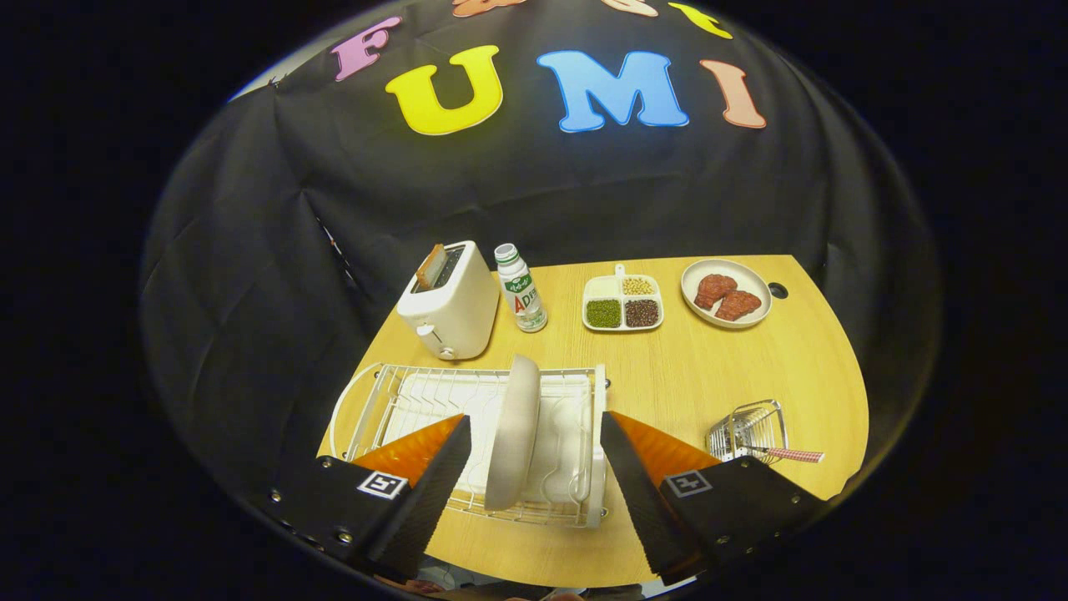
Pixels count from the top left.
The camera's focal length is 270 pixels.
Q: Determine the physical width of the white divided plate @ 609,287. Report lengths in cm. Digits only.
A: 16.1
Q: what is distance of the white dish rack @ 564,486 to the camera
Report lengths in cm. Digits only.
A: 28.9
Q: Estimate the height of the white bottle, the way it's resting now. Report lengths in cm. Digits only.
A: 19.1
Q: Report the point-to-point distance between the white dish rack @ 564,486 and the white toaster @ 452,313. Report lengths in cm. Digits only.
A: 33.9
